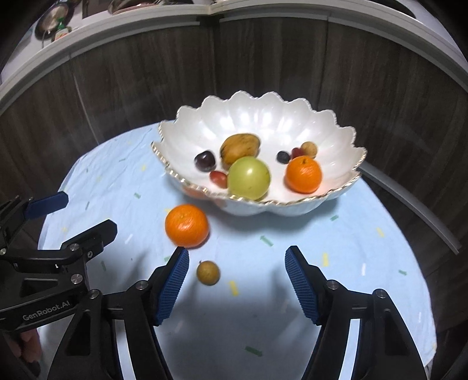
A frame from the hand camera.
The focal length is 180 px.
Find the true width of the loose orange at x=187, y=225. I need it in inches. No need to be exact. about 2 inches
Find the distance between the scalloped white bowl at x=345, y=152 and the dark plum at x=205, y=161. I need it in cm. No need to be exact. about 20 centimetres
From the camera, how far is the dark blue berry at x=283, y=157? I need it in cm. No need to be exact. about 25 centimetres
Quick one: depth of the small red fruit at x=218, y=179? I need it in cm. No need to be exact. about 22 centimetres
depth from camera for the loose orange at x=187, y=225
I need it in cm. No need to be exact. about 16 centimetres
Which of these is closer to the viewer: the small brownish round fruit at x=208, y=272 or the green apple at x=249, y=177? the small brownish round fruit
